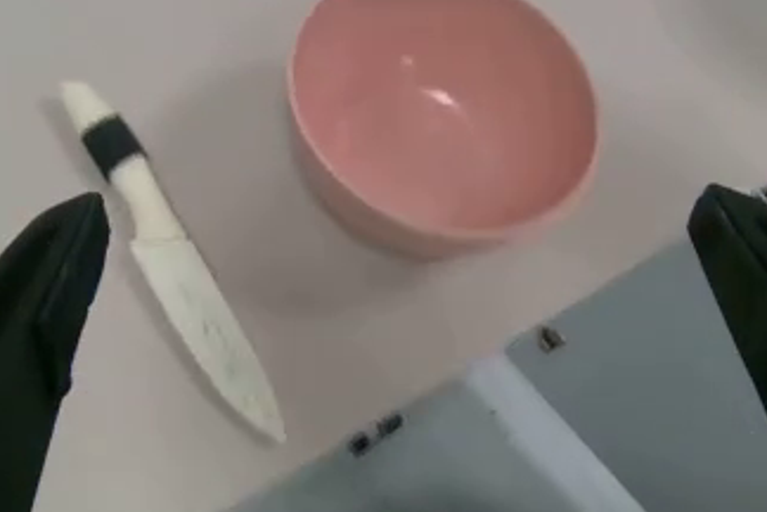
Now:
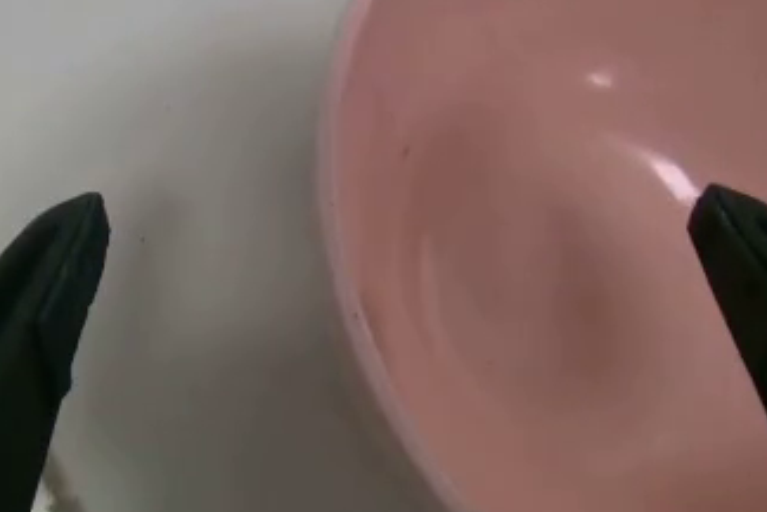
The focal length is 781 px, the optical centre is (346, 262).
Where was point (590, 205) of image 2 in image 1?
[436, 122]
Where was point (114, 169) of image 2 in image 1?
[205, 113]
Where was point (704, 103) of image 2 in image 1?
[481, 66]
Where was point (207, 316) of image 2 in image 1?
[252, 174]
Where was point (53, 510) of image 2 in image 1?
[191, 247]
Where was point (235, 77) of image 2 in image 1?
[259, 71]
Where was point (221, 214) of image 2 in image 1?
[256, 131]
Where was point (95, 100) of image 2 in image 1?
[194, 84]
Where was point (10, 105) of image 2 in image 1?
[156, 87]
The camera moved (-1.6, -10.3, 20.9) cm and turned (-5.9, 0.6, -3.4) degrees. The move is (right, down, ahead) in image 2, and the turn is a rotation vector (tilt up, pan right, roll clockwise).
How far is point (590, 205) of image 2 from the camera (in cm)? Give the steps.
In image 1: (436, 122)
Lens distortion: small
Without the rotation = (436, 122) rotated by (5.9, -0.6, 3.4) degrees = (441, 43)
Disparity in y = 43 - 205 = -162 px
Pixels from centre = 43 - 262 = -219 px
Depth = (focal length * move down - pixels from centre * move ahead) / disparity = (781 * (-10.3) - (-219) * 20.9) / (-162) = (-8044.3 - (-4577.1)) / (-162) = -3467.2 / (-162) = 21.4 cm
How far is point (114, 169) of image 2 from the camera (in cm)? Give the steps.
In image 1: (205, 113)
Lens distortion: small
Without the rotation = (205, 113) rotated by (5.9, -0.6, 3.4) degrees = (205, 19)
Disparity in y = 19 - 169 = -150 px
Pixels from centre = 19 - 262 = -243 px
Depth = (focal length * move down - pixels from centre * move ahead) / disparity = (781 * (-10.3) - (-243) * 20.9) / (-150) = (-8044.3 - (-5078.7)) / (-150) = -2965.6 / (-150) = 19.8 cm
